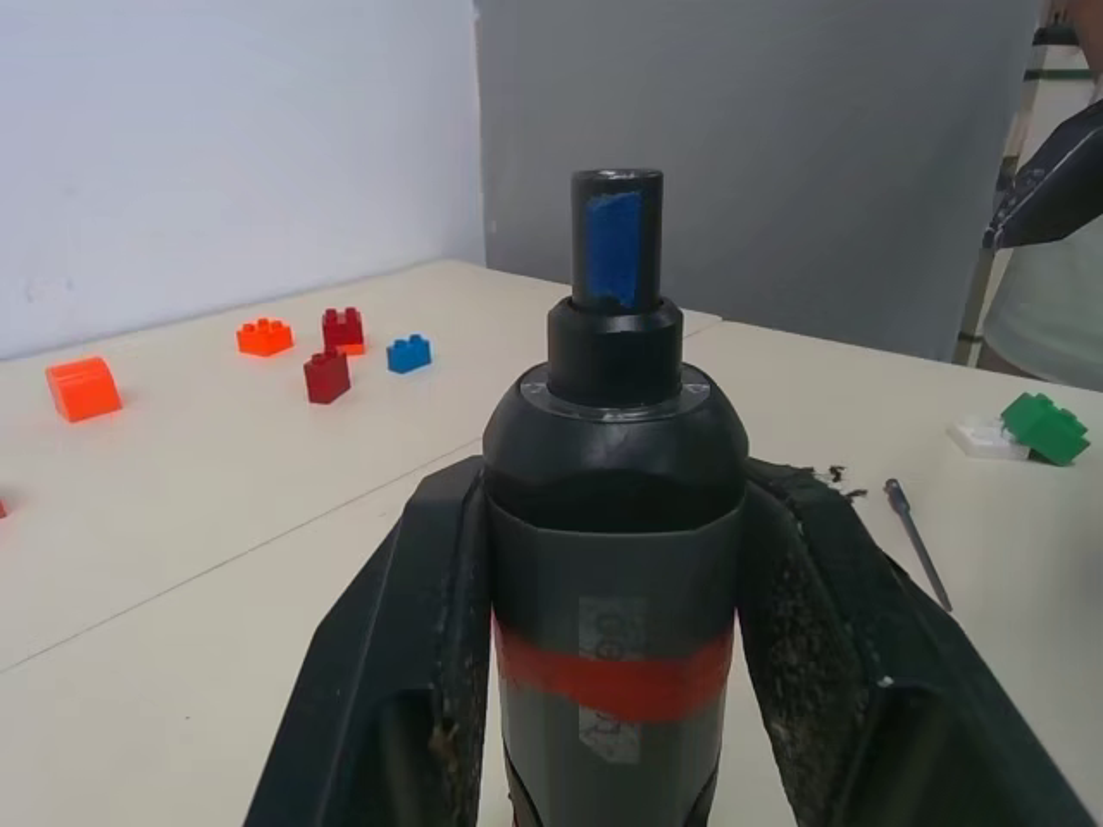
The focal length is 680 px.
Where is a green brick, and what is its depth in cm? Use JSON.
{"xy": [1043, 426], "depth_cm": 36.9}
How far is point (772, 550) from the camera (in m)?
0.076
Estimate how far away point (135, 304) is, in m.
0.605
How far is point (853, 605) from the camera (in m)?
0.063
